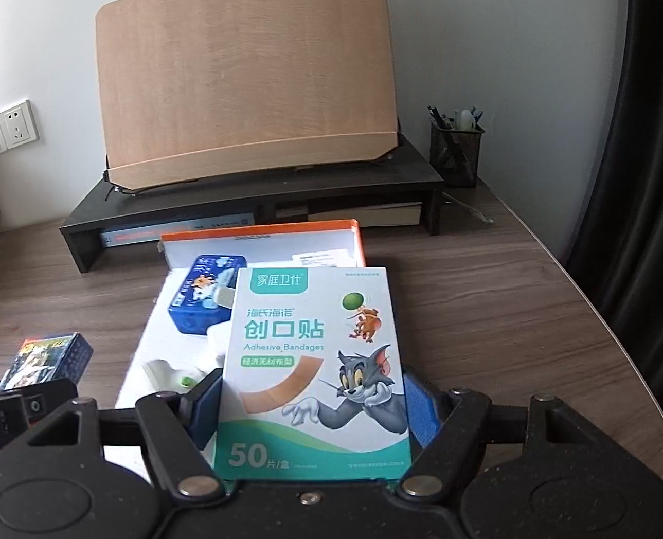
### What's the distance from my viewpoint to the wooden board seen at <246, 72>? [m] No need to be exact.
It's about 0.42 meters away.

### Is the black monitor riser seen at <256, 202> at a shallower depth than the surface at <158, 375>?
No

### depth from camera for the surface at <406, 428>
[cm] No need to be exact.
Close to 11 centimeters.

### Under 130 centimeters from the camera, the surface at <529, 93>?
Yes

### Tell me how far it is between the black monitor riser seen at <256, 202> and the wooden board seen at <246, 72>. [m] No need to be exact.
Around 0.17 meters, point to point.

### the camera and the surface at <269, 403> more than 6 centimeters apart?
Yes

